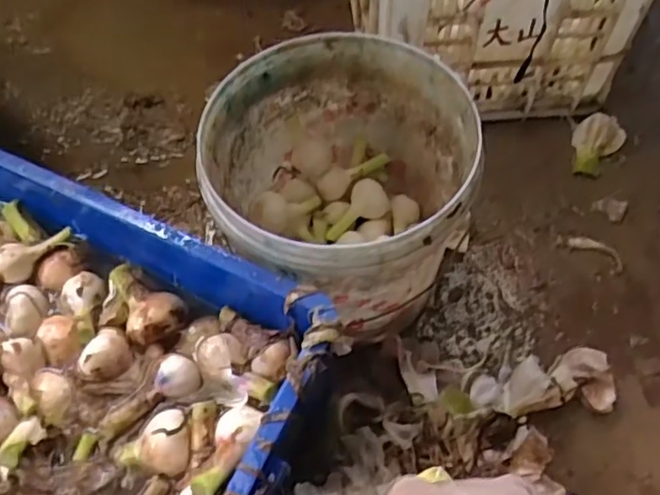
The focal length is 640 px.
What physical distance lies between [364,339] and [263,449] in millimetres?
272

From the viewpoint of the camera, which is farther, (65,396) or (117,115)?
(117,115)

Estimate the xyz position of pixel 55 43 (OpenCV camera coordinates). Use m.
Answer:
(-0.452, -0.336, 1.036)

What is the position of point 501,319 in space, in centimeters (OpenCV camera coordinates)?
(19.5, 8.2, 72.6)

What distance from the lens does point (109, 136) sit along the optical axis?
91.0 cm

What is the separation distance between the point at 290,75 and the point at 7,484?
0.459 m

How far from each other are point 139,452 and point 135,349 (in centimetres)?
9.6

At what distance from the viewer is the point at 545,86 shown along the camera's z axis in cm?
86.8

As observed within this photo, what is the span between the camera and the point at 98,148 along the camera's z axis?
90.5 cm

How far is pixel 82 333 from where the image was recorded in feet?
1.828

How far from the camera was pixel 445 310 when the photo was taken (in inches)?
29.24

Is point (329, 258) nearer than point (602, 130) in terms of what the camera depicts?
Yes

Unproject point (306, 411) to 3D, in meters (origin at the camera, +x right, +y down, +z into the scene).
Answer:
(-0.023, 0.154, 0.597)

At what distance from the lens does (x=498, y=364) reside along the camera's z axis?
70.0cm

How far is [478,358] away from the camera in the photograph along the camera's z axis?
0.699 m

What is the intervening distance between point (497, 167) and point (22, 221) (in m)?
0.592

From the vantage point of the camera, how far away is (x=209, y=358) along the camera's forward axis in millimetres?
561

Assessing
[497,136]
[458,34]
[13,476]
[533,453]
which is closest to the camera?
[13,476]

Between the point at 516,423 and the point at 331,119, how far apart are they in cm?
38.2

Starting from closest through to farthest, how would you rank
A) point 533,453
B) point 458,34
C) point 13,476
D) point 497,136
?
1. point 13,476
2. point 533,453
3. point 458,34
4. point 497,136

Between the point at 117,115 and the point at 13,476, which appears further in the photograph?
the point at 117,115

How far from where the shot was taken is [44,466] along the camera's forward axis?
0.516 meters

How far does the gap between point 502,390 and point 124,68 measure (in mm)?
733
